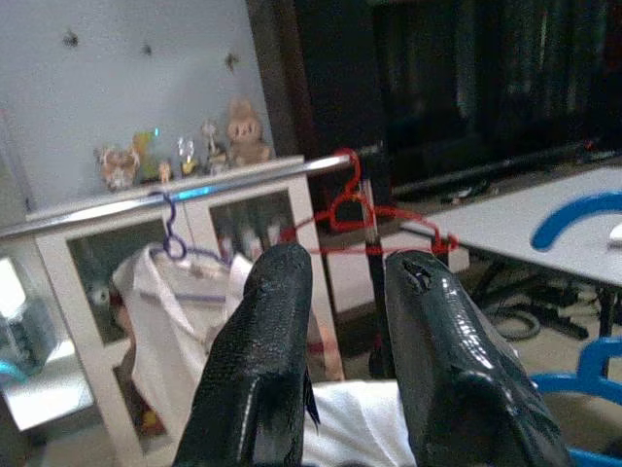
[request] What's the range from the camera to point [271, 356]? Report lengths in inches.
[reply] From where the picture was taken, point [271, 356] is about 2.4 inches away.
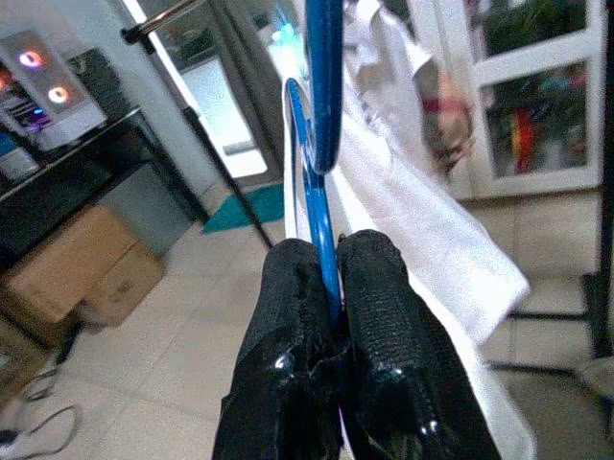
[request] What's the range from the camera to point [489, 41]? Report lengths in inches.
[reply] From where the picture was taken, point [489, 41] is about 35.8 inches away.
